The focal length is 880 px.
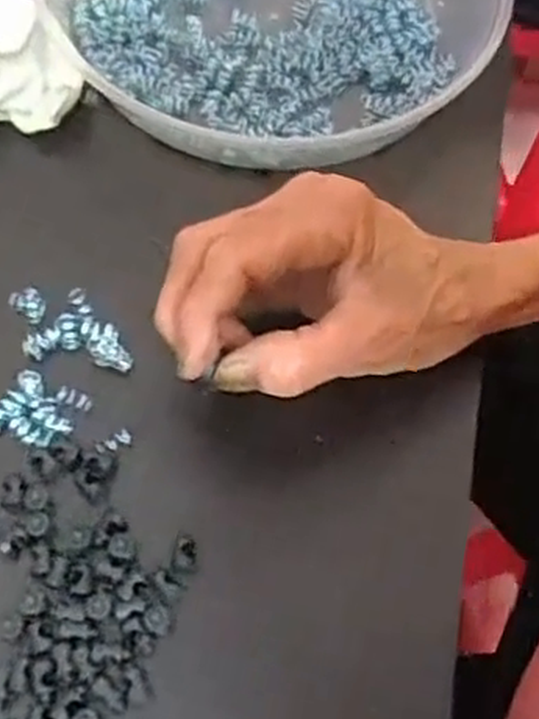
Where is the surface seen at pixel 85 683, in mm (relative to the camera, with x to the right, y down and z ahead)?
(-60, 106, 305)

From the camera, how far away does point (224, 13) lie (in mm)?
435

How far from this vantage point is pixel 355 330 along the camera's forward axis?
29.6 centimetres

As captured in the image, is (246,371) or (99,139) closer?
(246,371)

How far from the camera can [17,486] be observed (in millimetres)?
336

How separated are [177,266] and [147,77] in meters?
0.146

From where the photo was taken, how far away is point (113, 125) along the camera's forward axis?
407mm

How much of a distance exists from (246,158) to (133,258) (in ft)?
0.234

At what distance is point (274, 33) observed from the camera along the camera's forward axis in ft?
1.414

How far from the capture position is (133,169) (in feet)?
1.351

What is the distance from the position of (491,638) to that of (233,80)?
1.206 ft

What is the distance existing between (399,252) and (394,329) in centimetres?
2.8

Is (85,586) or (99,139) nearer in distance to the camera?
(85,586)

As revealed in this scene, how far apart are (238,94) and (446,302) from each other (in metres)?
0.169

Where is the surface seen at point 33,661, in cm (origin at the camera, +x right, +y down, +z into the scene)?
(-7.7, 9.9, 30.6)

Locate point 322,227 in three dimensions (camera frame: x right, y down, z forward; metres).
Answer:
(0.018, -0.045, 0.293)

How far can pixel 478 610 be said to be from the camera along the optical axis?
554 mm

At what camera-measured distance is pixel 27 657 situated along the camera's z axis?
1.003 feet

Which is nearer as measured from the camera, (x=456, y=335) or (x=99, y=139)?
(x=456, y=335)

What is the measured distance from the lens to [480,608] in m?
0.554
